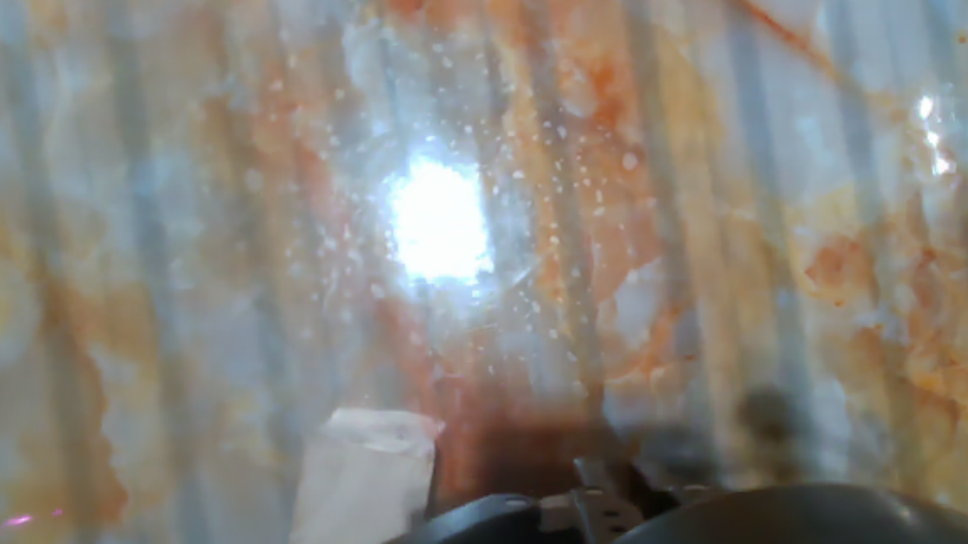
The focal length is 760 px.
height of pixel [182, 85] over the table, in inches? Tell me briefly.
Its height is 0.0 inches.
